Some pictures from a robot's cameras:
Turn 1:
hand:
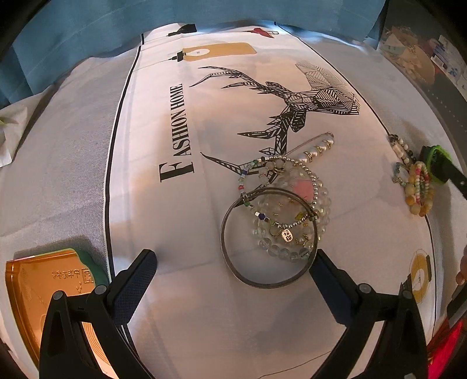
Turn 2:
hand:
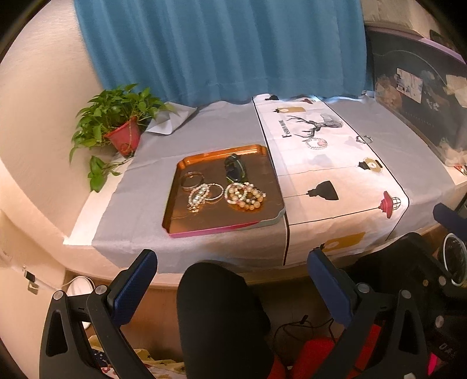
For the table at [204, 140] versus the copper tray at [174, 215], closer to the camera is the copper tray.
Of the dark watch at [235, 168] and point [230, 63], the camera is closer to the dark watch at [235, 168].
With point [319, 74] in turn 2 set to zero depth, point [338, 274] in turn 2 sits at -50.0 centimeters.
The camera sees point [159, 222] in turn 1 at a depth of 11.9 centimeters.
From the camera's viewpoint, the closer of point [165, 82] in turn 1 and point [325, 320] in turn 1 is point [325, 320] in turn 1.
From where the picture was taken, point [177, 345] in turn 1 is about 8.9 centimeters away.
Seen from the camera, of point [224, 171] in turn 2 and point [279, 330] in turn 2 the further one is point [279, 330] in turn 2.
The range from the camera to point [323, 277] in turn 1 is 8.3 centimeters.
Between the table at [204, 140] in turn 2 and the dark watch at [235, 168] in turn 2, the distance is 25.8 centimeters.
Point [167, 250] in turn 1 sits 11.2 centimeters from the camera.
